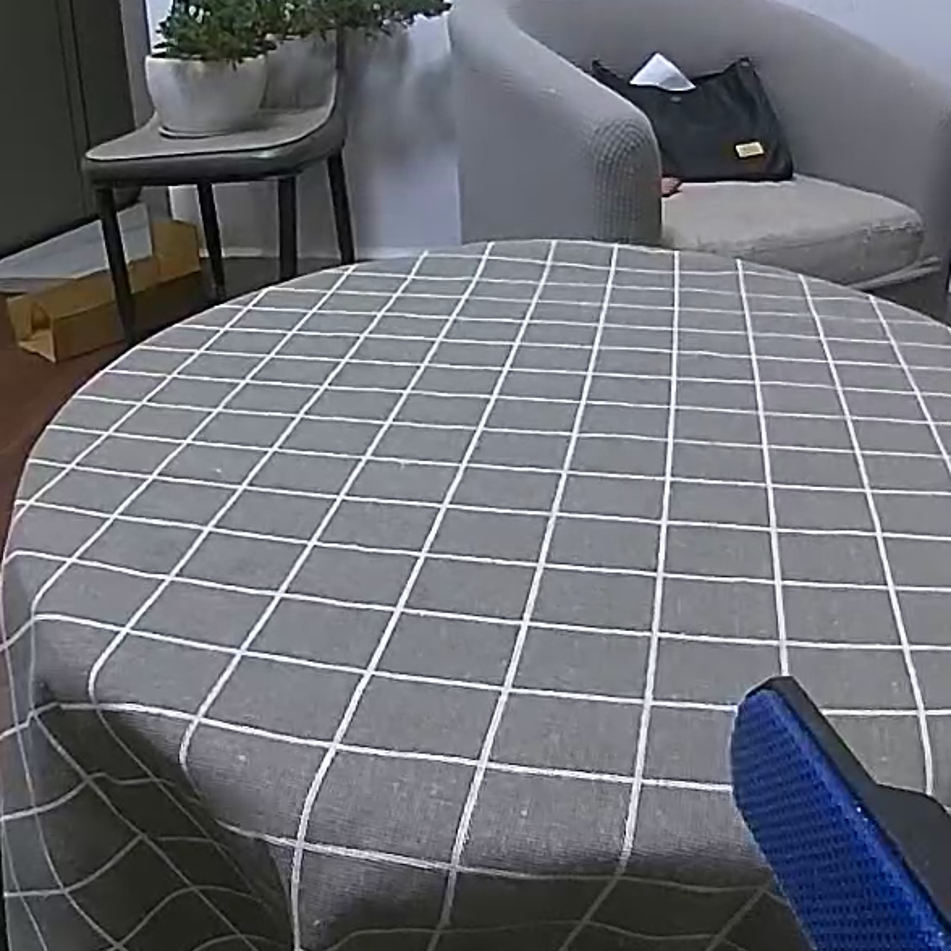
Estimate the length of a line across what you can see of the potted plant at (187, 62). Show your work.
Real size ~ 20.5 cm
Edge pixels: (146, 62), (264, 62)
Size in pixels = 264 - 146 = 118 px
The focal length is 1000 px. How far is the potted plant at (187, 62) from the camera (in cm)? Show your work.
Distance from the camera = focal length * real size / size in pixels = 1000 * 20.5 / 118 = 173.7 cm
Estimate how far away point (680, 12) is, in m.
1.524
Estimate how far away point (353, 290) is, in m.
0.596
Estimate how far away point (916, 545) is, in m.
0.308
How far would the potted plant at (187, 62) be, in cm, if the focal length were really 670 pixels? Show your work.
Distance from the camera = focal length * real size / size in pixels = 670 * 20.5 / 118 = 116.4 cm
